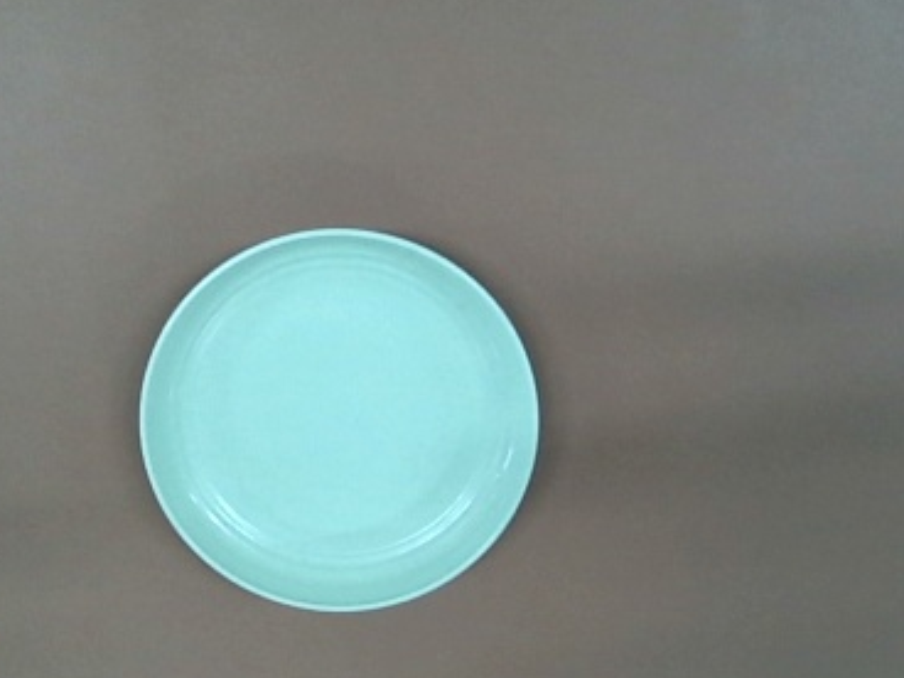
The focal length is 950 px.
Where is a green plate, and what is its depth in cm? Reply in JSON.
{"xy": [340, 399], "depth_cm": 49.1}
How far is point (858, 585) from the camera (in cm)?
51.9
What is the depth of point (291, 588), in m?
0.504
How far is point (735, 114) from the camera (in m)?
0.459
